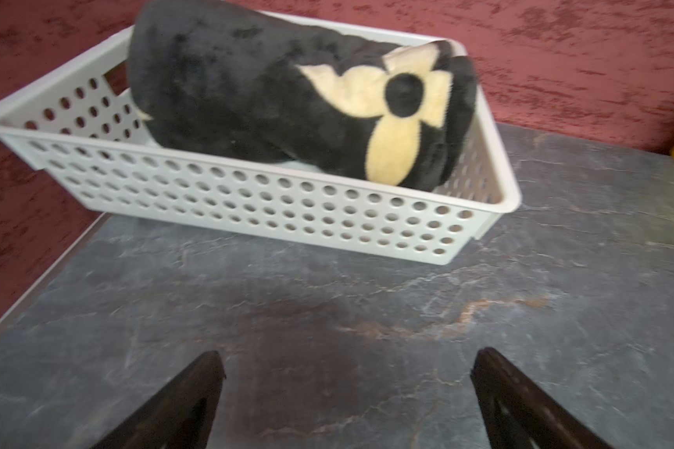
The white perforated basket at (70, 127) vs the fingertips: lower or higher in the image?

higher

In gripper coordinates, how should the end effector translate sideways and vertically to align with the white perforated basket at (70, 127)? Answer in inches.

left: 8.3 inches, up: 2.1 inches

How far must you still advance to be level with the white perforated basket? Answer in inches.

approx. 5.6 inches

